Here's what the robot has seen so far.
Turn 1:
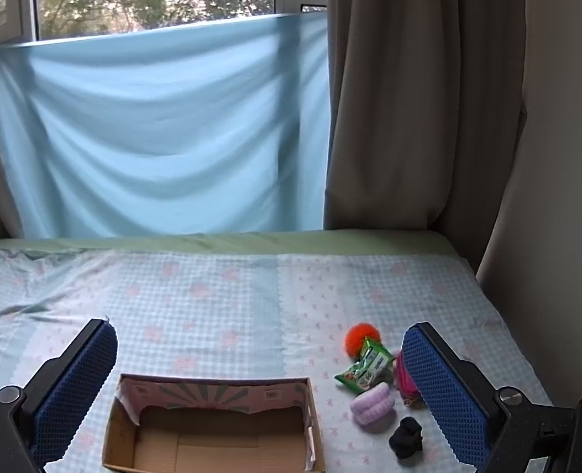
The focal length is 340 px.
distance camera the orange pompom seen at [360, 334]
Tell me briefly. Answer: 64.1 cm from the camera.
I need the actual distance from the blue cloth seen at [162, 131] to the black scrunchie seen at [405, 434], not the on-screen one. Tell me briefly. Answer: About 105.9 cm, straight-line.
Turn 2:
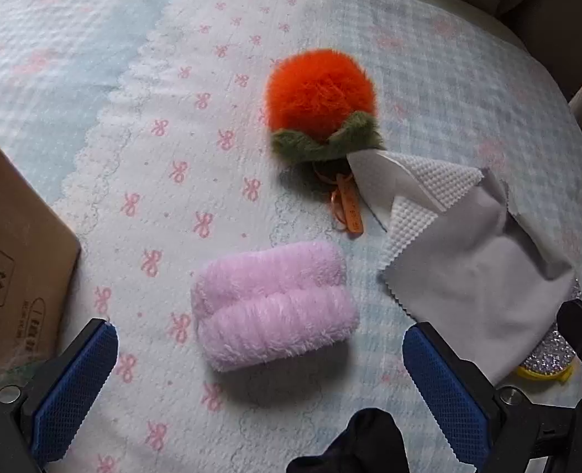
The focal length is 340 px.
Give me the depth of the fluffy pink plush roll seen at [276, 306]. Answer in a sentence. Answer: I'd estimate 13.8 cm.
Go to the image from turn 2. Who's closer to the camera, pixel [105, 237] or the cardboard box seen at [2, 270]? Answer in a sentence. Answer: The nearer one is the cardboard box seen at [2, 270].
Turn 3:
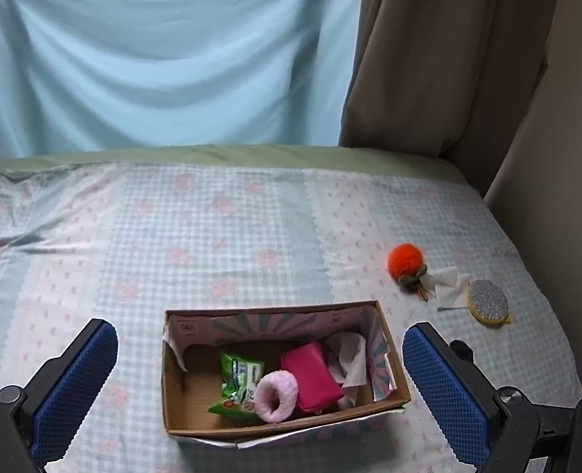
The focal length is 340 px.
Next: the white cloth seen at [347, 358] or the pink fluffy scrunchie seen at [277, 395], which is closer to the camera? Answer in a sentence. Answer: Pretty sure it's the pink fluffy scrunchie.
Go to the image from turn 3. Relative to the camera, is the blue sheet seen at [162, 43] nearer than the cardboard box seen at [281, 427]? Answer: Nope
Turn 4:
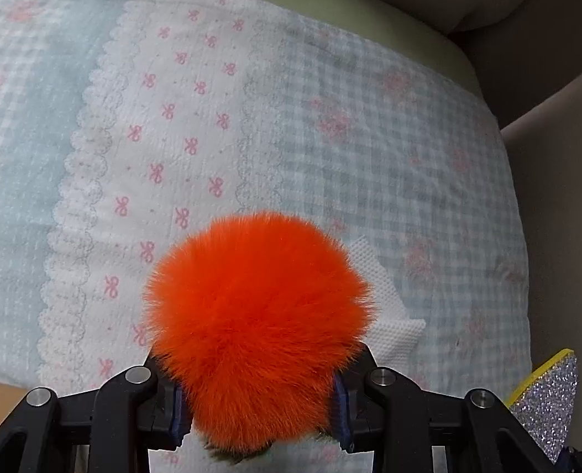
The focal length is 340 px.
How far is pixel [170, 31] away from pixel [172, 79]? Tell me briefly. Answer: About 6.4 cm, straight-line.
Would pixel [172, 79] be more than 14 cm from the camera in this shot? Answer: Yep
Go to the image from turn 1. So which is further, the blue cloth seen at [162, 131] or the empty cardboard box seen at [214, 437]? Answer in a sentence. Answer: I think the blue cloth.
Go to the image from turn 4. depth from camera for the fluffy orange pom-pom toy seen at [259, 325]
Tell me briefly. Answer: Roughly 7.6 cm.
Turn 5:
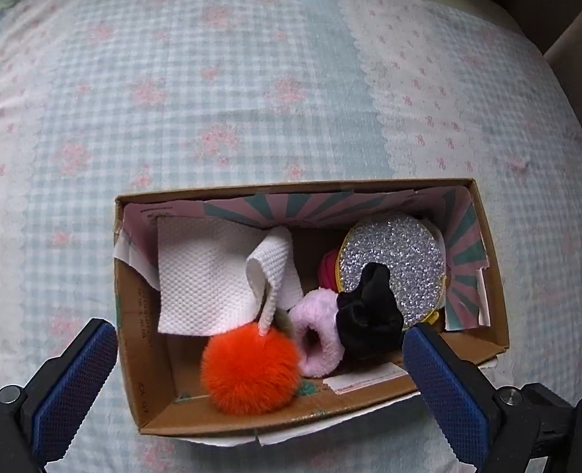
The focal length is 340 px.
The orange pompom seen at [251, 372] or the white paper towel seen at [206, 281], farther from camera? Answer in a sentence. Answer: The more distant is the white paper towel.
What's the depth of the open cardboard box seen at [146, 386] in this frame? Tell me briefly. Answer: 21.7 cm from the camera.
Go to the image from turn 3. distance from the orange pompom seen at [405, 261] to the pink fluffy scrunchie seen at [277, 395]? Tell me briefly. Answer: About 35.4 cm.
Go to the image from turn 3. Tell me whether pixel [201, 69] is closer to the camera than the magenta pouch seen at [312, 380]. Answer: Nope
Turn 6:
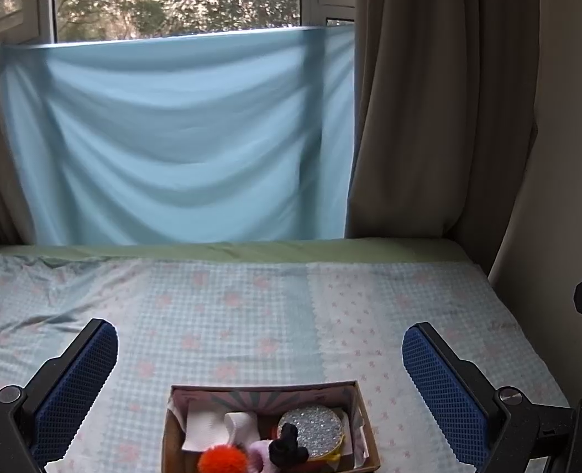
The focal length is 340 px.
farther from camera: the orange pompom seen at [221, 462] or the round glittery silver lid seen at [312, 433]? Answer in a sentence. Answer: It would be the round glittery silver lid.
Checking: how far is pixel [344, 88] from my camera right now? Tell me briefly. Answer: 101.3 cm, roughly.
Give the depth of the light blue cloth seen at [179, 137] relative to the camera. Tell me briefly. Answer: Around 103.8 cm.
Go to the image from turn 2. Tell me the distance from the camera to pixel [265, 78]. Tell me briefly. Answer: Close to 24.8 cm.
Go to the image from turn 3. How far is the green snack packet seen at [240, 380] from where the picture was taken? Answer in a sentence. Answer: I'd estimate 44.0 cm.
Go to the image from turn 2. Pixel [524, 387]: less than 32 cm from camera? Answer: Yep
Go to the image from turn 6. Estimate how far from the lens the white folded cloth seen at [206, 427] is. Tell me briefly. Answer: Somewhere near 48.8 cm.
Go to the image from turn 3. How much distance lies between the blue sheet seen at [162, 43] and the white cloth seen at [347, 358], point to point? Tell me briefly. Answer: About 93.5 cm.
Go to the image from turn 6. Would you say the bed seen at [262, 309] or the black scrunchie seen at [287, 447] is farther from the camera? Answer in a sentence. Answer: The bed is more distant.
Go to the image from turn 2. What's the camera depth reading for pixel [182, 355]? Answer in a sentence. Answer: I'd say 16.3 cm.
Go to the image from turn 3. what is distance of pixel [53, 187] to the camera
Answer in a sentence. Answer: Pixel [53, 187] sits about 68.7 cm away.
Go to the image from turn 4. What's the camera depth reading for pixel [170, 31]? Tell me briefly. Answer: 27.5 cm.
